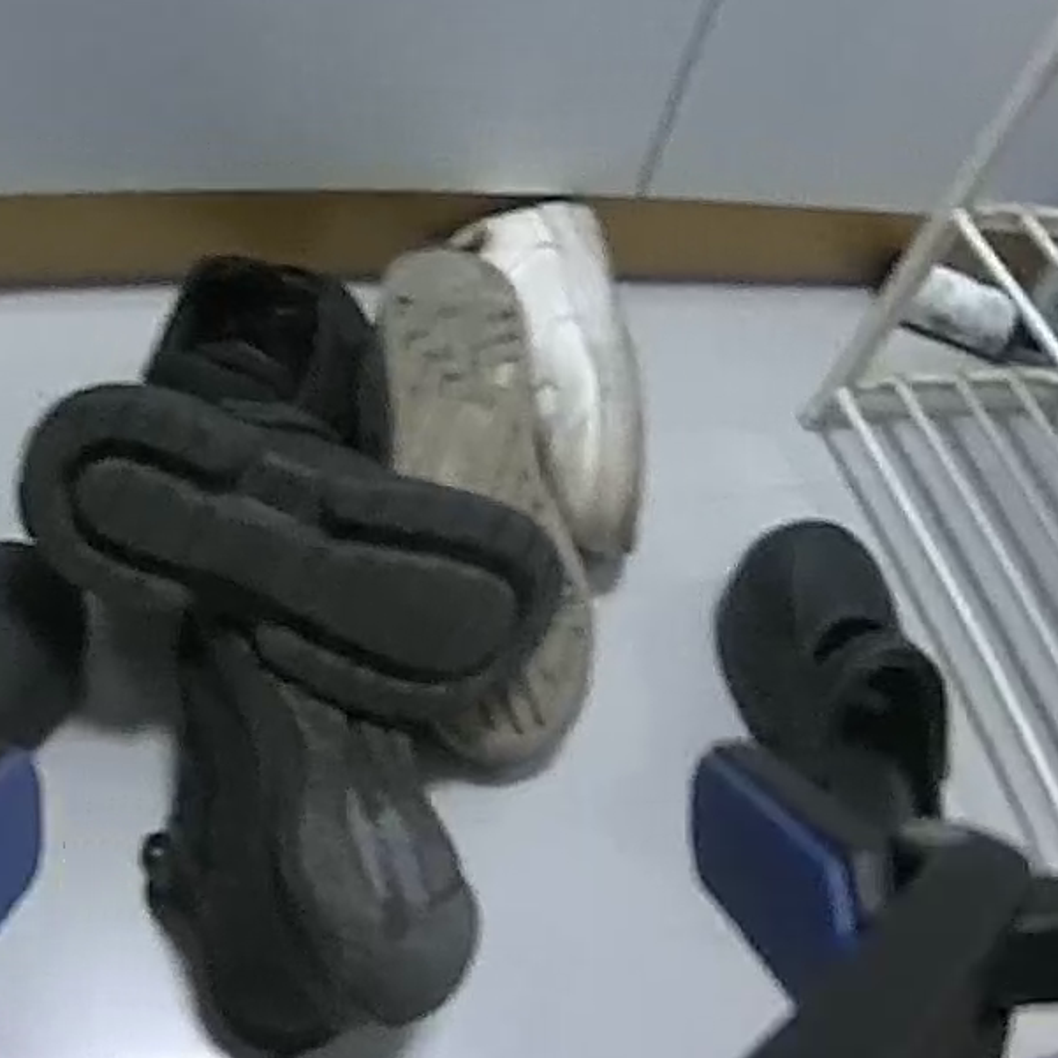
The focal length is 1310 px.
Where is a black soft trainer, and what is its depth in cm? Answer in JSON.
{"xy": [233, 490], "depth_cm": 59.7}
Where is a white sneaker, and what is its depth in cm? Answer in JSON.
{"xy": [555, 252], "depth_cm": 87.8}
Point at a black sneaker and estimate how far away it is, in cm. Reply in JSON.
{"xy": [301, 872], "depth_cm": 53.7}
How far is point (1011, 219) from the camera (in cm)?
82.8
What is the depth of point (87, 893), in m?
0.614
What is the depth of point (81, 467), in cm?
58.6
